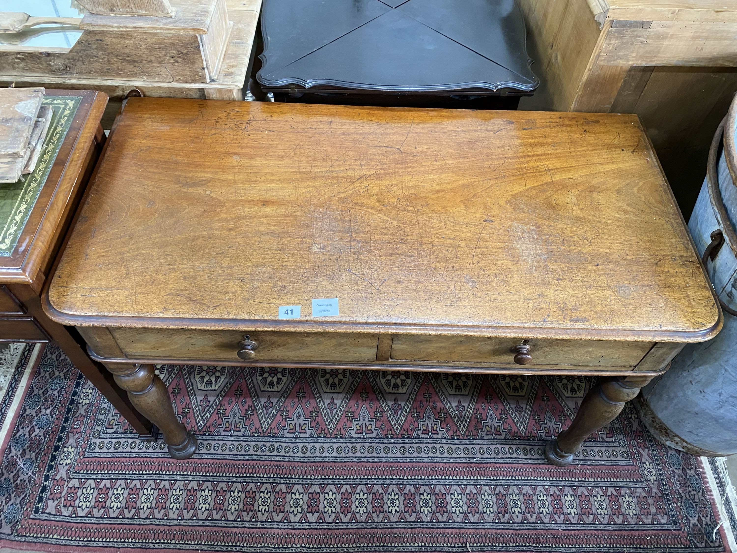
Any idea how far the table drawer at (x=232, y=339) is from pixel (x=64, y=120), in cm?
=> approx. 47.6 centimetres
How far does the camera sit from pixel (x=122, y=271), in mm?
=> approx. 1023 millimetres
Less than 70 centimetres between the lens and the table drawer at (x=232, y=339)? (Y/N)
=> N
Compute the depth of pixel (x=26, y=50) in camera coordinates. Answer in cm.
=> approx. 119.1 centimetres
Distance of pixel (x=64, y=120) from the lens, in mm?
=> approx. 1127 millimetres
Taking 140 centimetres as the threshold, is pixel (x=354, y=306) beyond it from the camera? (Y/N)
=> N
